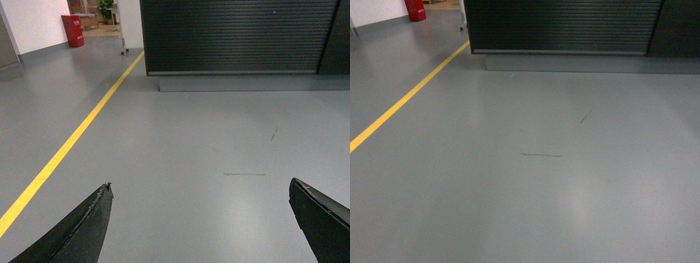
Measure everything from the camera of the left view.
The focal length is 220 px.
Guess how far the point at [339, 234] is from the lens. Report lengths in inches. In this image, the depth of the point at [339, 234] is roughly 2.8 inches.
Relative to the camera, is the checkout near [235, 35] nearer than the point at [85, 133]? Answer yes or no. No.
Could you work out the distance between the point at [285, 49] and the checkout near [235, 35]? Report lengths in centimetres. distance from the point at [285, 49] to the checkout near [235, 35] is roughly 38.0 centimetres
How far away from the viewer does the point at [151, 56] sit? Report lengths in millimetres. Measured from the camera, the point at [151, 56] is 1611 millimetres away.
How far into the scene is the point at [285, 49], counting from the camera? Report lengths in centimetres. The distance from the camera to the point at [285, 49] is 157.3 centimetres.
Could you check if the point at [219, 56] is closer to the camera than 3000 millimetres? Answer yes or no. Yes.
